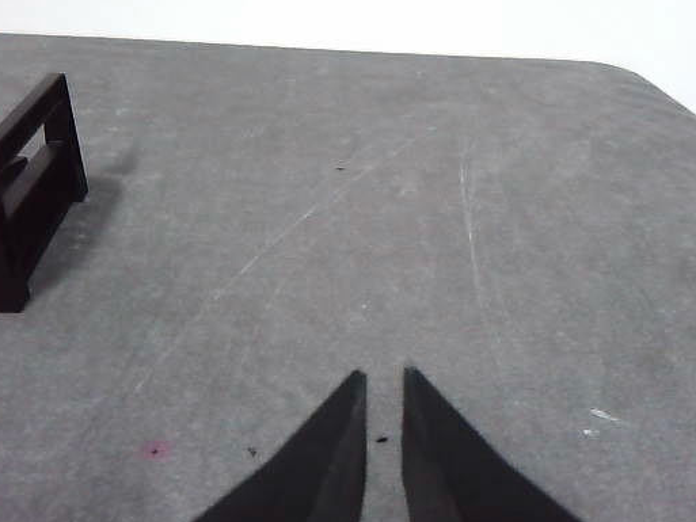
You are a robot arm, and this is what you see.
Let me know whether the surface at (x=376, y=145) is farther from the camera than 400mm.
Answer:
yes
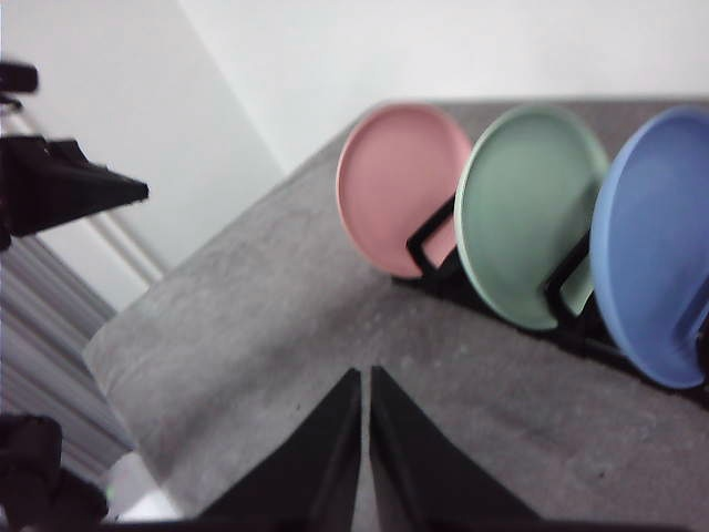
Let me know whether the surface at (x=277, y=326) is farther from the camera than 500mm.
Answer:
yes
